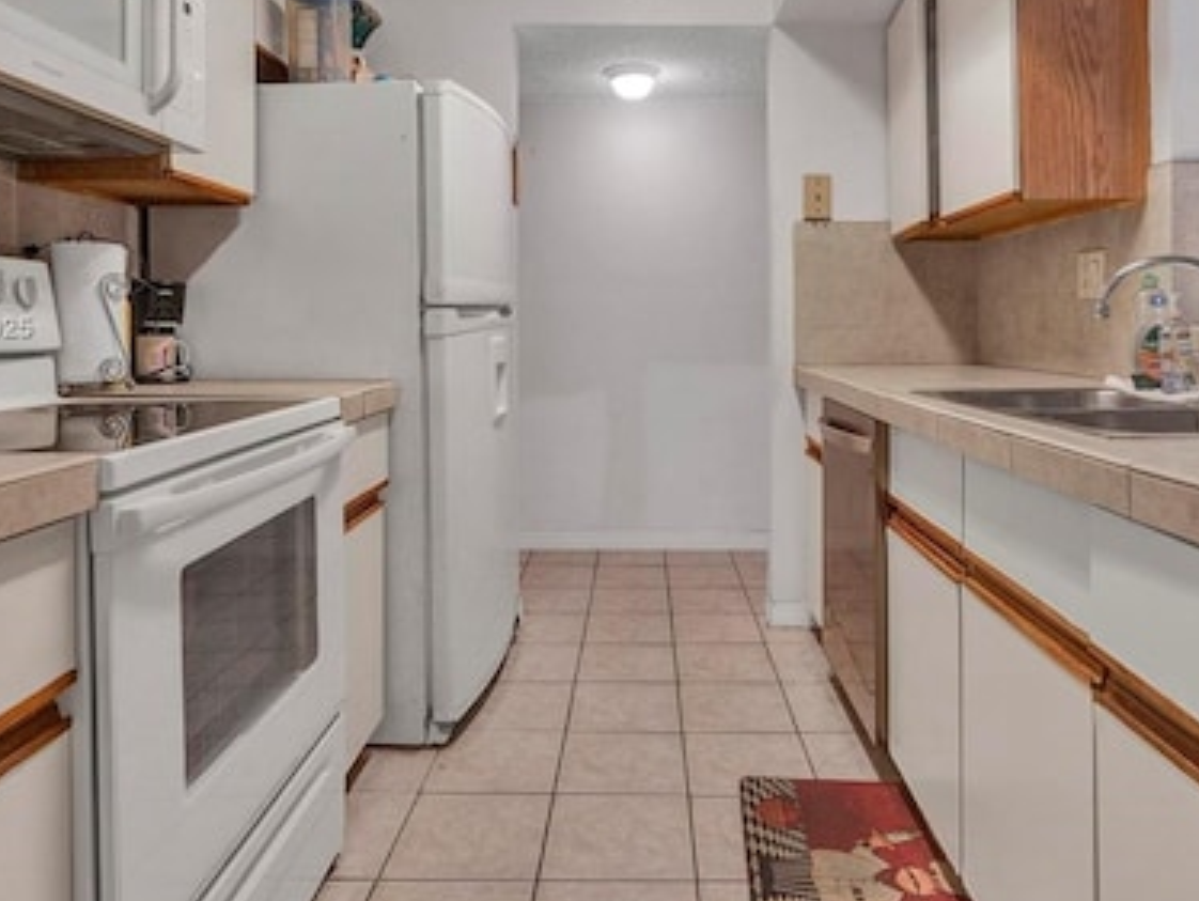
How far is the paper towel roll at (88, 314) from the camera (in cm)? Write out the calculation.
Opposite edges: (87, 239), (97, 388)
Physical size ~ 28.5 cm
Size in the image = sqrt((97 - 87)**2 + (388 - 239)**2) = 149 px
Focal length ~ 880 px
Distance from the camera = focal length * physical size / size in the image = 880 * 28.5 / 149 = 168.3 cm
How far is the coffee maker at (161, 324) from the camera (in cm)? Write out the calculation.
Opposite edges: (158, 280), (163, 382)
Physical size ~ 22.6 cm
Size in the image = sqrt((163 - 158)**2 + (382 - 280)**2) = 102 px
Distance from the camera = focal length * physical size / size in the image = 880 * 22.6 / 102 = 195.0 cm
